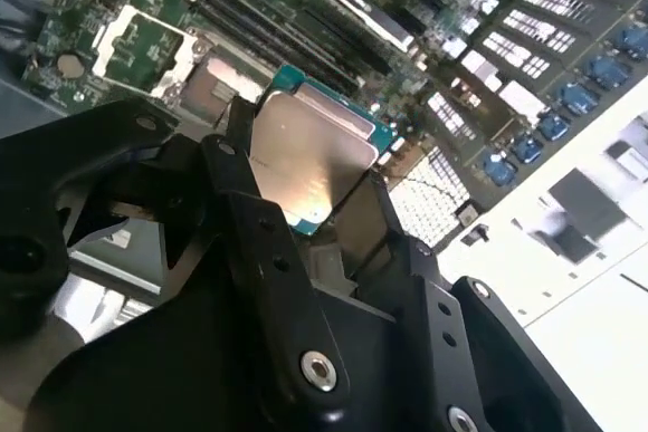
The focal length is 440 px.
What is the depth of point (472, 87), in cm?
33.2
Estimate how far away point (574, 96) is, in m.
0.257
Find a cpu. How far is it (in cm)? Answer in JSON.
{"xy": [307, 155], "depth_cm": 14.5}
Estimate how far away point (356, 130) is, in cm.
14.1
